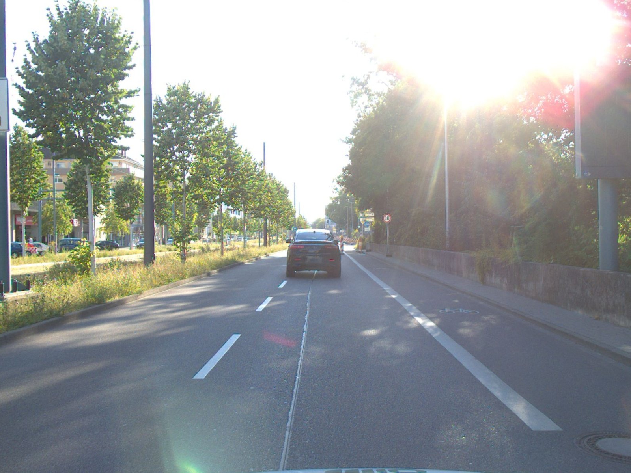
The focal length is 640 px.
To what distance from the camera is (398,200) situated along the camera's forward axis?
41353mm

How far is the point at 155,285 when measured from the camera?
58.0 feet

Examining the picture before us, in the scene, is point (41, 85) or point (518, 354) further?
point (41, 85)

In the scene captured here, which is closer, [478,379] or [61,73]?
[478,379]

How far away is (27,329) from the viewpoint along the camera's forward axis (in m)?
9.59

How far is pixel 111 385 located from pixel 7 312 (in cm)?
434

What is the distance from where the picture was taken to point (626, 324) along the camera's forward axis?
31.8 ft

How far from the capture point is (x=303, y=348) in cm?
873

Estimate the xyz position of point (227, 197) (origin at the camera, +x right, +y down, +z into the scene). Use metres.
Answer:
(-4.89, -2.09, 35.78)

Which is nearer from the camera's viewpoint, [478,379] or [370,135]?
[478,379]

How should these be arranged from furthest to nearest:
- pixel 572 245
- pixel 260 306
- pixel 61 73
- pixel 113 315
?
pixel 572 245
pixel 61 73
pixel 260 306
pixel 113 315

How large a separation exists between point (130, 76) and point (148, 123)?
5062 mm

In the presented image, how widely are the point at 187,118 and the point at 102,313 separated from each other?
597 inches

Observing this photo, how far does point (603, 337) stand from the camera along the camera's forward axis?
887cm

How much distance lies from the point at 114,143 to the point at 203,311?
6.33 m

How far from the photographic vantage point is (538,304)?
13.0 meters

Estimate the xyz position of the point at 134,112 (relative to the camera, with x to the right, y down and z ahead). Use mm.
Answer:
(-4625, -3034, 16477)

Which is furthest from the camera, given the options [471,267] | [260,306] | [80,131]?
[471,267]

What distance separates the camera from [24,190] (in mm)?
35698

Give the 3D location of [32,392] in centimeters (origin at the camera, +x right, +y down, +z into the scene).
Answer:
(-274, 144, 631)

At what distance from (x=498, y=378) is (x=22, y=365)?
542cm

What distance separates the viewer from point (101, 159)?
54.9 ft

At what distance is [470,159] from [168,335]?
72.3 feet
